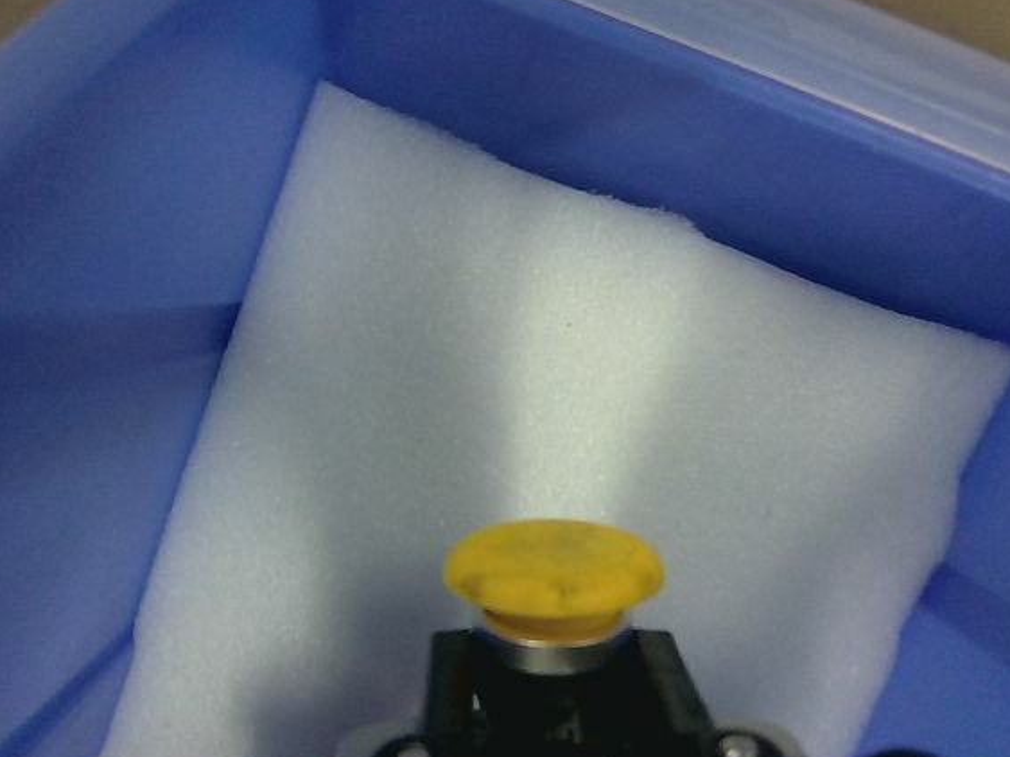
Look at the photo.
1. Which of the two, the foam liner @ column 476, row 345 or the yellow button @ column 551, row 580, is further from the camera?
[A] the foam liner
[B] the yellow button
[A] the foam liner
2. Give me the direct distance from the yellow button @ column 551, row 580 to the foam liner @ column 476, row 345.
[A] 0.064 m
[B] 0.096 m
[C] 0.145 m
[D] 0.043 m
[A] 0.064 m
